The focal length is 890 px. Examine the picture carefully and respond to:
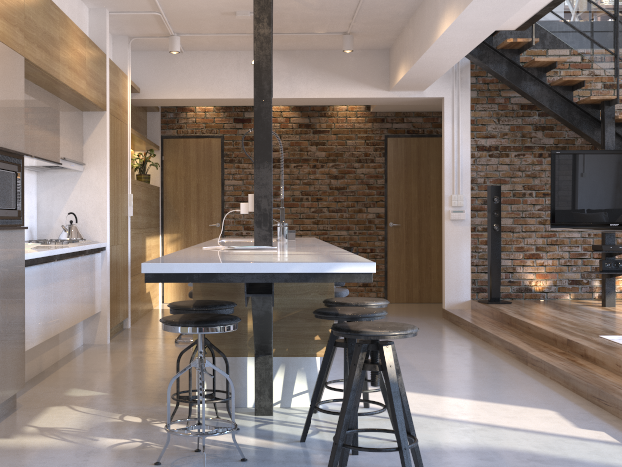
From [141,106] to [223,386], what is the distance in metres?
6.15

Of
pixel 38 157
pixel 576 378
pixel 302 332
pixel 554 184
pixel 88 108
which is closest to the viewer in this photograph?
pixel 302 332

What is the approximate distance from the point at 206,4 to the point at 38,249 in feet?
9.13

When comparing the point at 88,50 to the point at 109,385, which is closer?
the point at 109,385

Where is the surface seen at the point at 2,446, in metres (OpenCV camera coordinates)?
(-1.44, 1.00, 4.08)

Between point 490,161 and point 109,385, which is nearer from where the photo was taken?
point 109,385

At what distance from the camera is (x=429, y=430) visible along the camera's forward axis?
14.8ft

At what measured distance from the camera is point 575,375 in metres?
5.53

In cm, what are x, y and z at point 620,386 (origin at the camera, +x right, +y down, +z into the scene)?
(176, 87, 519)

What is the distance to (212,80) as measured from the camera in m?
9.37

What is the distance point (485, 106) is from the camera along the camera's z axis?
9502mm

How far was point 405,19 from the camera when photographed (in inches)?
316

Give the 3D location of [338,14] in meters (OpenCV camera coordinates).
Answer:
(0.24, -1.93, 7.79)

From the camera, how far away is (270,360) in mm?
4782

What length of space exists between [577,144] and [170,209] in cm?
489

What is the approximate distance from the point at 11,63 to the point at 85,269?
8.07ft

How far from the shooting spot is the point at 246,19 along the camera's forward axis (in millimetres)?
7920

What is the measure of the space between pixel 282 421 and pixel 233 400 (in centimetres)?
85

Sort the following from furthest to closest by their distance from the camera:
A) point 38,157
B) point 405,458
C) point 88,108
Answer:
point 88,108
point 38,157
point 405,458

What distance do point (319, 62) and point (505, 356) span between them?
3972 millimetres

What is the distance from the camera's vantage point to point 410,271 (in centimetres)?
1126

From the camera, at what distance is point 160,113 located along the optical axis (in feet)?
36.3

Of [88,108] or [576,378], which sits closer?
[576,378]
